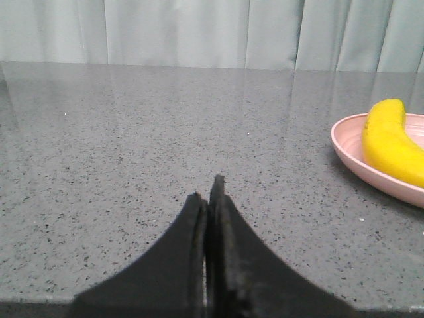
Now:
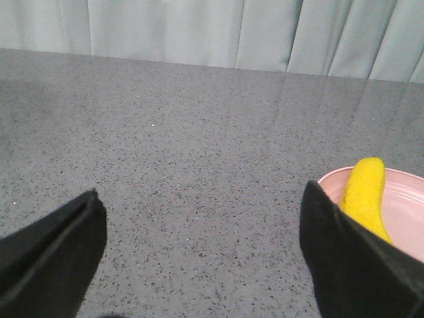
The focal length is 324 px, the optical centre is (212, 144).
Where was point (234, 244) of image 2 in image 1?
[256, 172]
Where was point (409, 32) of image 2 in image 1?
[410, 24]
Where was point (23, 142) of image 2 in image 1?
[45, 113]
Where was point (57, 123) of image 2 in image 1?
[77, 102]
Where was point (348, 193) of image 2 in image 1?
[369, 122]
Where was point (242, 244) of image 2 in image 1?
[265, 172]
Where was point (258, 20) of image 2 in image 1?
[264, 20]
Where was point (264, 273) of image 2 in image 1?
[290, 190]
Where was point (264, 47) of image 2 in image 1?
[271, 46]
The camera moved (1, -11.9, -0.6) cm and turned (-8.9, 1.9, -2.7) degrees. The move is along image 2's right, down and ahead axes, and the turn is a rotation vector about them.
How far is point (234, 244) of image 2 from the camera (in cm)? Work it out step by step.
In image 1: (256, 172)
Lens distortion: small
Corrected for the turn = (256, 172) rotated by (8.9, -1.9, 2.7) degrees = (245, 123)
Parallax in y = 123 - 244 = -121 px
Pixels from centre = 123 - 144 = -21 px
Depth = (focal length * move down - pixels from centre * move ahead) / parallax = (324 * (-11.9) - (-21) * (-0.6)) / (-121) = (-3855.6 - 12.6) / (-121) = -3868.2 / (-121) = 32.0 cm
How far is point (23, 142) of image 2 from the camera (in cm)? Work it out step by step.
In image 1: (45, 113)
Lens distortion: small
Corrected for the turn = (45, 113) rotated by (8.9, -1.9, 2.7) degrees = (29, 51)
Parallax in y = 51 - 142 = -91 px
Pixels from centre = 51 - 144 = -93 px
Depth = (focal length * move down - pixels from centre * move ahead) / parallax = (324 * (-11.9) - (-93) * (-0.6)) / (-91) = (-3855.6 - 55.8) / (-91) = -3911.4 / (-91) = 43.0 cm
